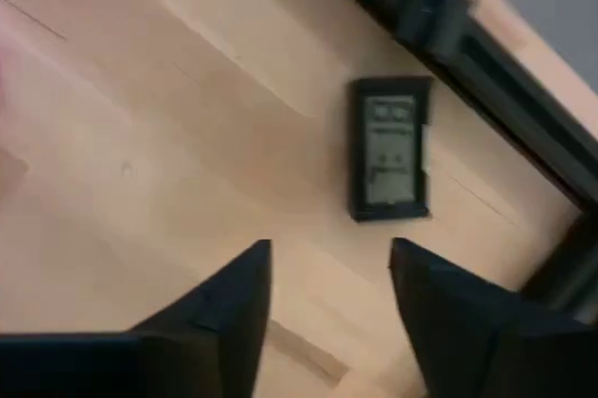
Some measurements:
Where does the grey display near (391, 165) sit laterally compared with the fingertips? 3 centimeters right.
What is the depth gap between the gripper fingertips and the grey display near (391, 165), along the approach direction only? 6 centimeters.
